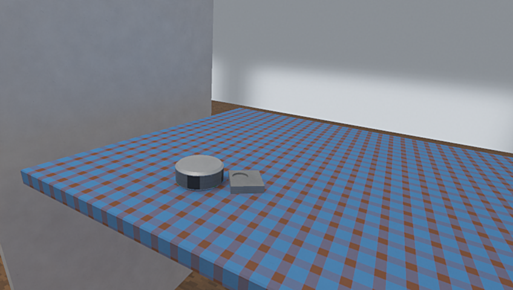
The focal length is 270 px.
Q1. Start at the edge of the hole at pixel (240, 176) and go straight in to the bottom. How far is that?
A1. Approximately 0.4 cm

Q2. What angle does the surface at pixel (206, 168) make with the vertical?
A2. Approximately 90 degrees

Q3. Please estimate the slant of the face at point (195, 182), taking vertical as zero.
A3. Approximately 0 degrees

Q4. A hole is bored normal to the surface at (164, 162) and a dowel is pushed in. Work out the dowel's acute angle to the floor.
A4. Approximately 90 degrees

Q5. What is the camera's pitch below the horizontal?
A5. Approximately 19 degrees

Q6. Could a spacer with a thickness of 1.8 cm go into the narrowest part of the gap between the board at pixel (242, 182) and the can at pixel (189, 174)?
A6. No

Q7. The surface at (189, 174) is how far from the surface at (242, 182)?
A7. Approximately 9.0 cm

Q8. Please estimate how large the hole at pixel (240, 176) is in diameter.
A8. Approximately 2.9 cm

